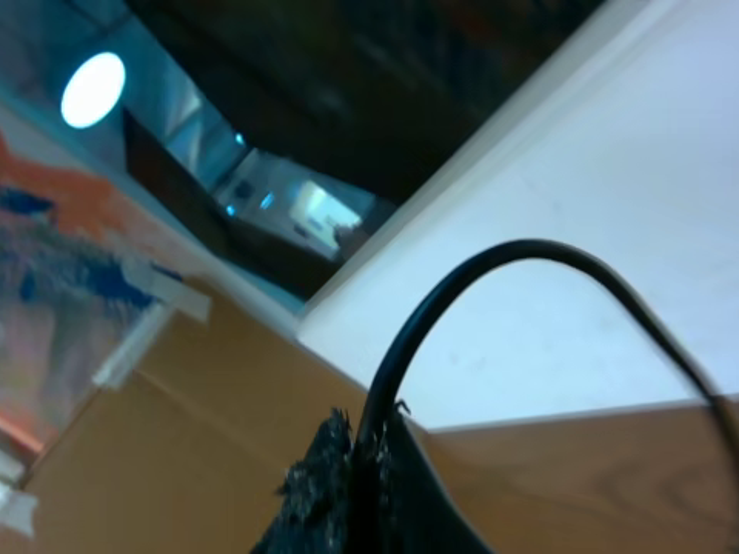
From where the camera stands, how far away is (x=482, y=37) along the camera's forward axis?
1.58m

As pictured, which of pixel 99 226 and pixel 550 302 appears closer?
pixel 550 302

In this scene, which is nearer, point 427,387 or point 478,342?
point 478,342

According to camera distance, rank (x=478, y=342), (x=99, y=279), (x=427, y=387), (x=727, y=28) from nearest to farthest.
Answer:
(x=727, y=28), (x=478, y=342), (x=427, y=387), (x=99, y=279)

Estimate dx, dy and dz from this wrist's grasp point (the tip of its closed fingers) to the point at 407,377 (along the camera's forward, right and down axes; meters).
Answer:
(0.818, 0.072, 0.149)

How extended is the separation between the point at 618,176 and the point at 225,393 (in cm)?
82.2

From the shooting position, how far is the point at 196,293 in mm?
1031

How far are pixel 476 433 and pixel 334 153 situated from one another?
0.75 metres

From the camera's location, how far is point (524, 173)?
17.13 inches

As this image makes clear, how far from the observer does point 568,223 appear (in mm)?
452

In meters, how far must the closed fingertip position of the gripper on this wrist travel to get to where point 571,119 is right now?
0.35

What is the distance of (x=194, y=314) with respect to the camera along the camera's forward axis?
3.332 feet

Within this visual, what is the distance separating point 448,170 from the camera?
1.693 feet

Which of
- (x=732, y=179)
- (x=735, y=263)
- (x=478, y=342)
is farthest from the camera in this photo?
(x=478, y=342)

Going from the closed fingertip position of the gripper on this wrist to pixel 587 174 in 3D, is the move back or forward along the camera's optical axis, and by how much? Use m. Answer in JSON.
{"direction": "forward", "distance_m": 0.309}

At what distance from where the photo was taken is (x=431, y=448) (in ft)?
3.33

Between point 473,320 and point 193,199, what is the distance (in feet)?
1.92

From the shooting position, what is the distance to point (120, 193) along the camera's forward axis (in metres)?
1.04

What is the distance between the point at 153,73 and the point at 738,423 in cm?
90.0

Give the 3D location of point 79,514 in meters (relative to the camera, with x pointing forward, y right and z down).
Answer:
(0.836, -0.500, 0.410)

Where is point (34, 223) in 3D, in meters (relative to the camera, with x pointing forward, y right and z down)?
(0.959, -0.666, -0.106)

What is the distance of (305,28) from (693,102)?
1247 millimetres

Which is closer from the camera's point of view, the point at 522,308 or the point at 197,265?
the point at 522,308

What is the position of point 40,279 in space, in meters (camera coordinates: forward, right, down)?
(0.933, -0.635, 0.004)

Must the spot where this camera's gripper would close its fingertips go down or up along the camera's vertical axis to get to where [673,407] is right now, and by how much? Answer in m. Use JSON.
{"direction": "down", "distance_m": 0.115}

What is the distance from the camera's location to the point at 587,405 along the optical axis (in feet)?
2.22

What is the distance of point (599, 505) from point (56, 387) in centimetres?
89.6
